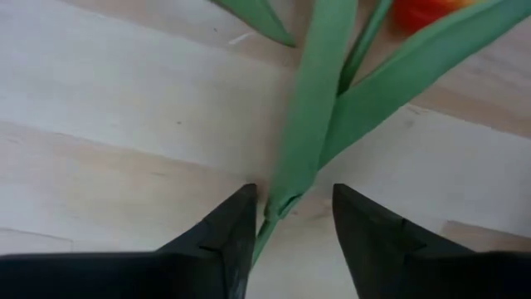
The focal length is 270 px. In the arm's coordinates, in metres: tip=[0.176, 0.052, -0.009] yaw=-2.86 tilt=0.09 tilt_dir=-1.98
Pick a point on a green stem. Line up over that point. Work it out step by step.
Green stem: at (311, 108)
Spot straight below the gripper: (295, 196)
Error right in the image: about 0.003 m
Error up in the image: about 0.037 m
Image right, in the arm's axes = (cos(yaw), sin(yaw)) = (cos(-2.86), sin(-2.86)) = (-0.961, -0.278)
Image up, in the arm's axes = (-sin(yaw), cos(yaw)) = (0.278, -0.961)
Move = error right * image right + error up * image up = 0.003 * (-0.961, -0.278) + 0.037 * (0.278, -0.961) = (0.007, -0.036) m
New position = tip + move = (0.176, 0.052) + (0.007, -0.036) = (0.183, 0.016) m
Length of the move = sqrt(0.007^2 + (-0.036)^2) = 0.037 m
Lined up before moving (within 0.02 m)? 0.037 >= 0.02, so no
